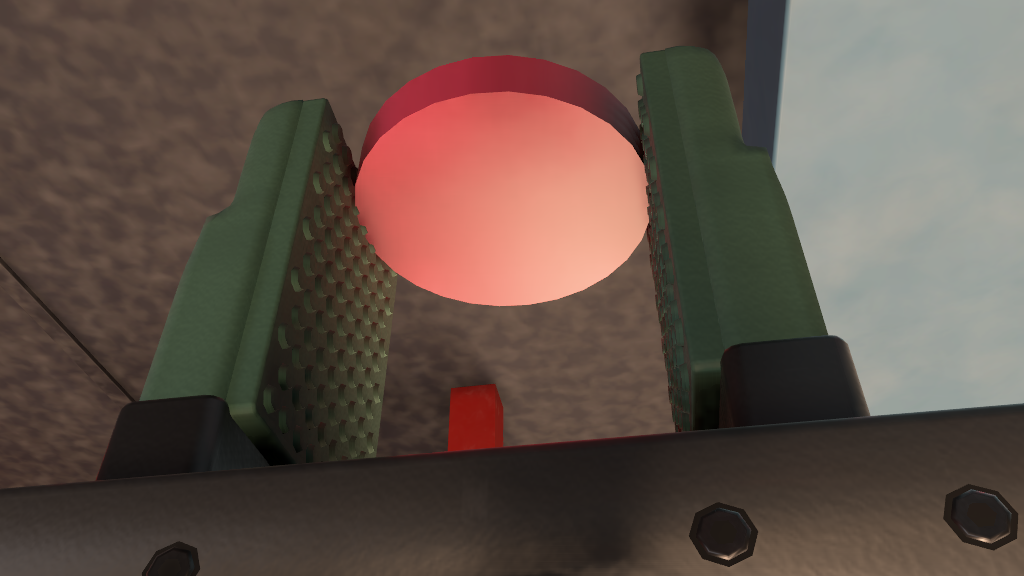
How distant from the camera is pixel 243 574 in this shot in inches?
2.59

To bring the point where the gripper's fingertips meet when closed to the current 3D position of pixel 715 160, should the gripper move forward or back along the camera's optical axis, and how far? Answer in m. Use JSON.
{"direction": "back", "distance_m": 0.034}

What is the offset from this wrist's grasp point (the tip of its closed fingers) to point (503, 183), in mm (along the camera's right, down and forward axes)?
(0, 3, -9)

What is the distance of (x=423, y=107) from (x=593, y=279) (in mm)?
42

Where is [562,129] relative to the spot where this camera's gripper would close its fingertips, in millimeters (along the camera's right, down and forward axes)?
(8, -4, -17)

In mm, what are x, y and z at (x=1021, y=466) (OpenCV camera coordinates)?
(37, 13, 61)

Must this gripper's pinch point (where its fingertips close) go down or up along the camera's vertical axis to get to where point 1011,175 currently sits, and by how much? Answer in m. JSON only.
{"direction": "up", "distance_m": 0.026}

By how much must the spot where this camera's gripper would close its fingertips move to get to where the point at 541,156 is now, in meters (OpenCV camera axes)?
(0.005, -0.001, -0.013)

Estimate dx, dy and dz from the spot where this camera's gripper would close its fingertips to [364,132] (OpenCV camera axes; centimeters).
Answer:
(-22.6, -22.3, 116.9)

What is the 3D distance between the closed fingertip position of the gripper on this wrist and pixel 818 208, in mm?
246

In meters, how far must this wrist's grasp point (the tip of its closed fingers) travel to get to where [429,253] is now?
0.017

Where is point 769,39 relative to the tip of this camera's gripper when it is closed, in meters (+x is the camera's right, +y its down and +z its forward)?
(0.094, -0.072, 0.173)

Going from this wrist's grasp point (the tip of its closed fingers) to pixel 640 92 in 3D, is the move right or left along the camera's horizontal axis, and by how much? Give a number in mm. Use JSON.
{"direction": "right", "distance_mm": 19}

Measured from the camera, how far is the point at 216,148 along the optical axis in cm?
132.2

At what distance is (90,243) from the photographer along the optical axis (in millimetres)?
1486

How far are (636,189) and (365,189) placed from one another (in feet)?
0.129

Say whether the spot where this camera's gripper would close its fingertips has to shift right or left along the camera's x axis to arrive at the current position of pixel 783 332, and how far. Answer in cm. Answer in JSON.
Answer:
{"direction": "right", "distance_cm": 2.7}

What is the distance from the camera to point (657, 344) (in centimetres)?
172.3

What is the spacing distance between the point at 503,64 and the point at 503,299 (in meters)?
0.043

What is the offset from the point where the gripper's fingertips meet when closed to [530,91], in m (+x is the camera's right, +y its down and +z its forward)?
(0.004, -0.008, -0.021)
